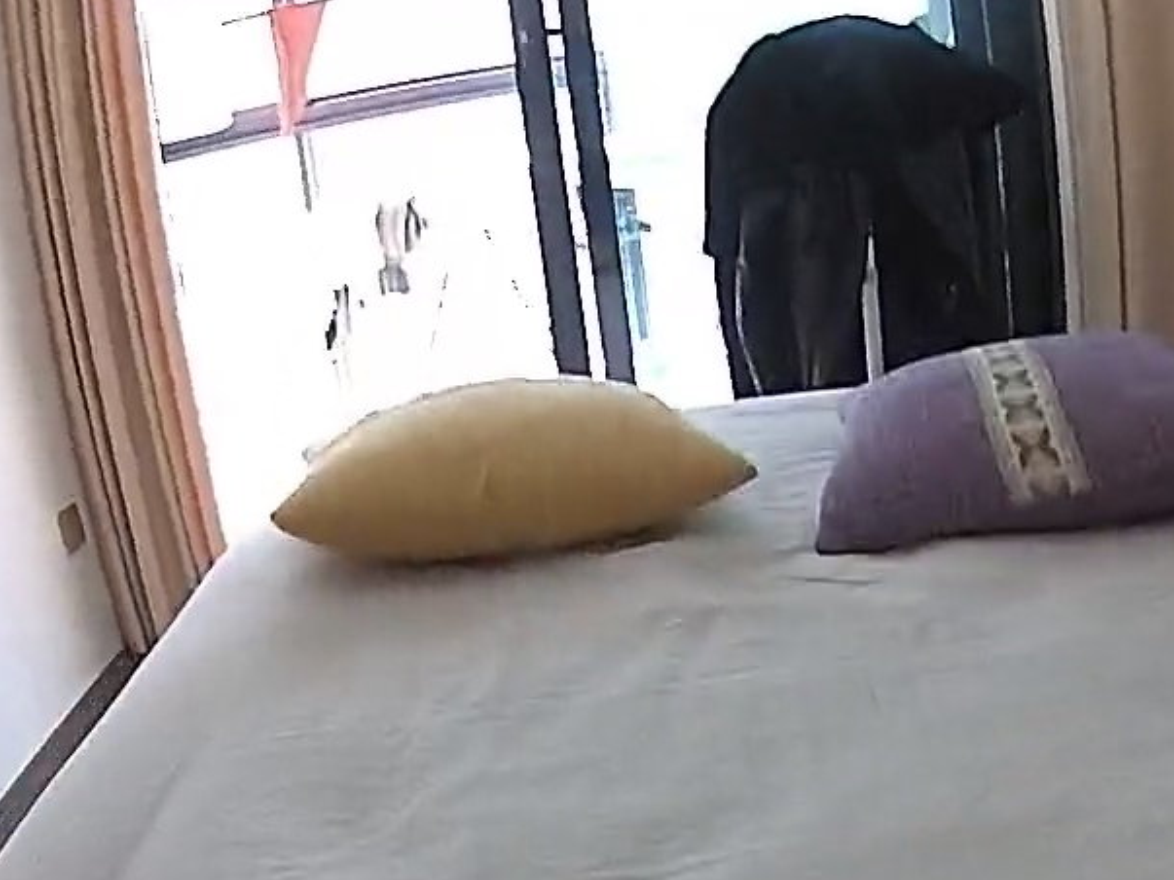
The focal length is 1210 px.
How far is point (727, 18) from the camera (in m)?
2.601
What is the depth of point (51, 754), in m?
1.942
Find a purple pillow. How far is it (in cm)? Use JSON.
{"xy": [1034, 442], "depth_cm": 102.1}
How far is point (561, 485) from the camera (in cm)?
104.7
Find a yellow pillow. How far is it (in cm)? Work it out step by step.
Pixel: (507, 474)
Edge pixels: (286, 495), (727, 443)
Apparent size = sqrt((727 - 286)**2 + (495 - 443)**2) = 444 px
Actual size ~ 39.8 cm
Distance from the camera = focal length * actual size / apparent size = 1210 * 39.8 / 444 = 108.5 cm
